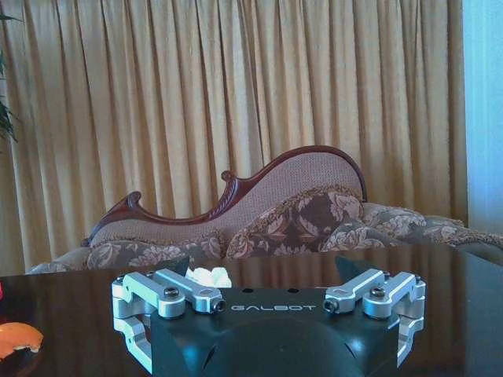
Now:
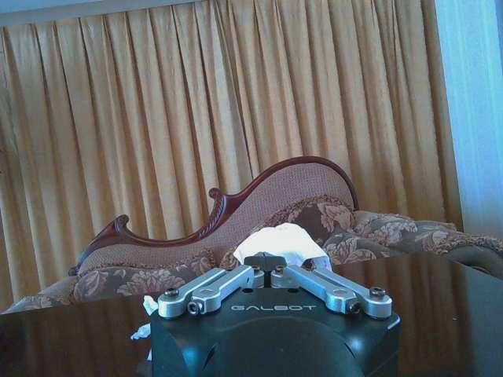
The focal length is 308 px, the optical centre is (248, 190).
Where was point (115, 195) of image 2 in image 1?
[127, 171]
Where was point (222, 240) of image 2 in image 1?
[232, 222]
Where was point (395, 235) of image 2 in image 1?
[404, 227]
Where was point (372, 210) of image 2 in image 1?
[380, 202]
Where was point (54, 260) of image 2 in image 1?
[65, 231]
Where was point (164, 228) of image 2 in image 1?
[174, 206]
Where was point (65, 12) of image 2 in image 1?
out of view
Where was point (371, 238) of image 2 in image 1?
[379, 229]
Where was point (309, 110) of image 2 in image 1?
[324, 99]
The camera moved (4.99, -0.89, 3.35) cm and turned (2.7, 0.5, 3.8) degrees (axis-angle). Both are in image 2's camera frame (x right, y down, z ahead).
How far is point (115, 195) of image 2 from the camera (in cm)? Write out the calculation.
Match in image 1: (127, 171)
Lens distortion: small
With the camera's turn undone = (127, 171) rotated by (-2.7, -0.5, -3.8) degrees = (124, 194)
Disparity in x = 124 - 115 = 9 px, too small to triangulate
Estimated depth: about 228.5 cm
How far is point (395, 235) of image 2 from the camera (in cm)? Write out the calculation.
Match in image 1: (404, 227)
Lens distortion: small
With the camera's turn undone = (404, 227) rotated by (-2.7, -0.5, -3.8) degrees = (404, 231)
Disparity in x = 404 - 395 = 9 px, too small to triangulate
Estimated depth: about 114.9 cm
